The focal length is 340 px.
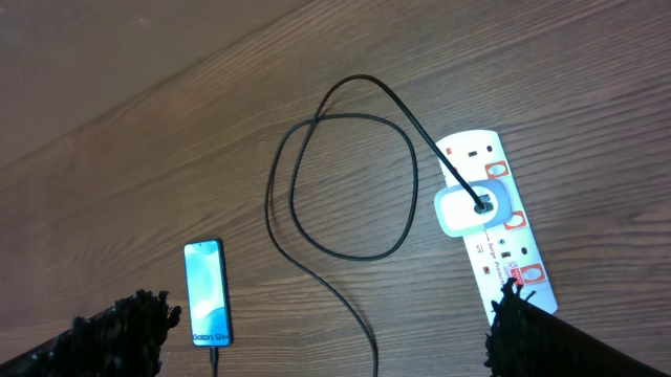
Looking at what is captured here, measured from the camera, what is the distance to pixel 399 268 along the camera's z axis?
414 mm

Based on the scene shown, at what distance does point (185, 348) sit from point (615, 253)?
23.24 inches

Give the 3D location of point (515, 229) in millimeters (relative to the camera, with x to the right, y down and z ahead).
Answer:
(186, 44, 344)

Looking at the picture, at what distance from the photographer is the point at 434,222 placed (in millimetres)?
402

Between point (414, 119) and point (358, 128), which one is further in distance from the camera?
point (358, 128)

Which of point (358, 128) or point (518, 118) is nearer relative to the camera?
point (518, 118)

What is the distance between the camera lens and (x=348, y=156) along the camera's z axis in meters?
0.451

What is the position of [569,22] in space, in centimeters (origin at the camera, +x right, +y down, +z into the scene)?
(25.3, -17.5, 35.9)

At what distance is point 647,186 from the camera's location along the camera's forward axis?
323 millimetres

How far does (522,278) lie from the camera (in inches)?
13.28

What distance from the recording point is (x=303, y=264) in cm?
46.7

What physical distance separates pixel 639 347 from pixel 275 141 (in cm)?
46.8

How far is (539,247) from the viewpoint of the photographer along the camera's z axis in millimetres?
355

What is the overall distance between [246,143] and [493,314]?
1.301 feet

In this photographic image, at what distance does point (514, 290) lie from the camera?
0.339m

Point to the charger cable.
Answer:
[333, 290]

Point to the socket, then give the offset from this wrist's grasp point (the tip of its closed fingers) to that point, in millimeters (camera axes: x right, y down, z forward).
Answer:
[498,226], offset (171, 6, 255)

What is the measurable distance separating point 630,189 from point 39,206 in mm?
1026
